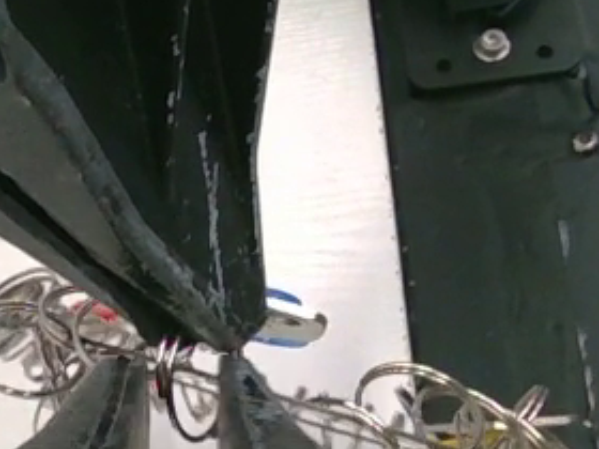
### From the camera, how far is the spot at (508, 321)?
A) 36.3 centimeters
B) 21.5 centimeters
A

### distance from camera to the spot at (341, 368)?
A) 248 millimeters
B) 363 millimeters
B

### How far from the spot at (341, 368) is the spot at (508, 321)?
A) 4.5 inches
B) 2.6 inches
B

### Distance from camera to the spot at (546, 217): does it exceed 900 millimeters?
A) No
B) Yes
A

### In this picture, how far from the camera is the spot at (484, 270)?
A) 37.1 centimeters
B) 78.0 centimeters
A

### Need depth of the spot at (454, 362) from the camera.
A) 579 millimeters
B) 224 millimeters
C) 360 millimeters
C

